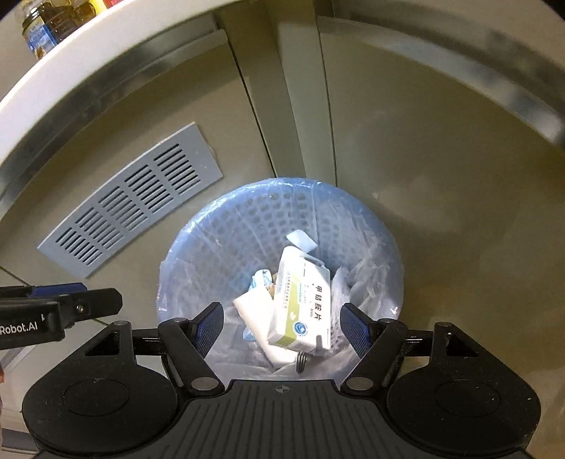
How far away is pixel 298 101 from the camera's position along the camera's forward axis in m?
0.246

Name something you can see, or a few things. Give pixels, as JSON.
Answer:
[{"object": "blue mesh trash bin", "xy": [247, 226]}, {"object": "black plastic fork", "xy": [300, 362]}]

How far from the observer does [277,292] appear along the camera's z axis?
0.319 metres

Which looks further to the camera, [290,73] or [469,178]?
[290,73]

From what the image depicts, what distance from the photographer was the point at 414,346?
0.265ft

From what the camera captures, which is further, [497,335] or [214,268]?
[214,268]

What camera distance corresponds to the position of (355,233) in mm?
272

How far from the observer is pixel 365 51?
0.408 ft

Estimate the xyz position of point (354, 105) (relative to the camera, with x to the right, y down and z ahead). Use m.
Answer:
(0.056, -0.105, 0.176)

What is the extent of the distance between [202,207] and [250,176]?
0.224 ft

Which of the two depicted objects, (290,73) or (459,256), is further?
(290,73)

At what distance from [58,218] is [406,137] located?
1.037 ft

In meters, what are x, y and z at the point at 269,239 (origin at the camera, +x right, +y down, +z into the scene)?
(-0.014, -0.005, 0.356)

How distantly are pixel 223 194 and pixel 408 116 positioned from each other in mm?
226

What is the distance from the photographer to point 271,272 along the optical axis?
391mm

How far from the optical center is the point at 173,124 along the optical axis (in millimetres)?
213

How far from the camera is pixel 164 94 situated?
18.7 cm
